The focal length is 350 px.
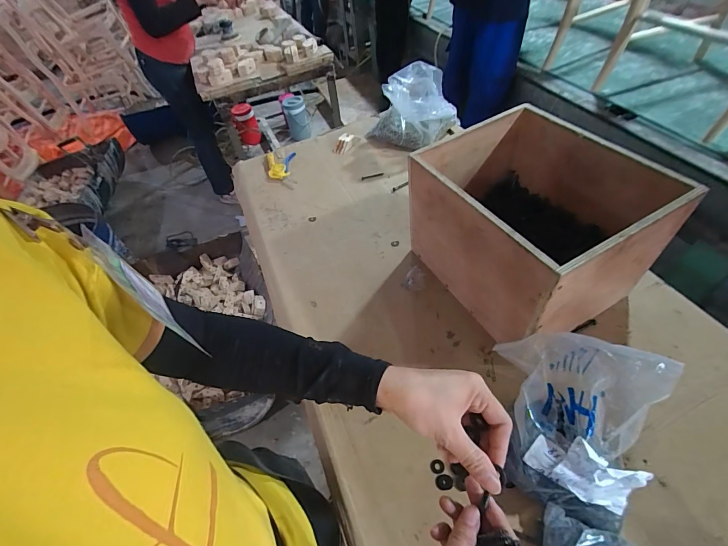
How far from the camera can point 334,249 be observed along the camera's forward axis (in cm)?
80.8

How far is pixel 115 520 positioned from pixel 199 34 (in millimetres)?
2682

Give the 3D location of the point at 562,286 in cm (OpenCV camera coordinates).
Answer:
(24.0, 1.7, 42.7)

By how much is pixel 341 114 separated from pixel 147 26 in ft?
4.22

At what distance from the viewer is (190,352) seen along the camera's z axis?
1.118 ft

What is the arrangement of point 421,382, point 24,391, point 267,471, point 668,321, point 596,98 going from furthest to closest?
point 596,98
point 668,321
point 267,471
point 421,382
point 24,391

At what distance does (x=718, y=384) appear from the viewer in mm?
530

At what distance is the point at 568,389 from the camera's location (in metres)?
0.46

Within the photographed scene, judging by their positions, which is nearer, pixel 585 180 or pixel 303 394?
pixel 303 394

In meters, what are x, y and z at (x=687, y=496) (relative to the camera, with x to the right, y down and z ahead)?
(0.415, 0.287, 0.453)

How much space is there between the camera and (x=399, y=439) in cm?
53.8

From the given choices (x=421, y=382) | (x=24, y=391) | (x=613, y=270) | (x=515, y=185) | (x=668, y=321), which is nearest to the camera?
(x=24, y=391)

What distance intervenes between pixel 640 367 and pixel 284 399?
1.20m

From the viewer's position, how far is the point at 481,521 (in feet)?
1.05

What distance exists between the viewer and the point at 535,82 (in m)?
1.40

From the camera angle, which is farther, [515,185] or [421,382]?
[515,185]

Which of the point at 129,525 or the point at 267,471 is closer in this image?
the point at 129,525

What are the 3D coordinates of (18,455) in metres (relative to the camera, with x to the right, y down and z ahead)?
(-0.140, 0.074, 0.143)

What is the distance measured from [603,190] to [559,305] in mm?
244

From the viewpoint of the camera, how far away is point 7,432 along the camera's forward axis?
0.471 feet

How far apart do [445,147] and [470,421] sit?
45.1 cm

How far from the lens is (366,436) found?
54.4 cm

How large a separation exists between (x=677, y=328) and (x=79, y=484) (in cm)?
77.8
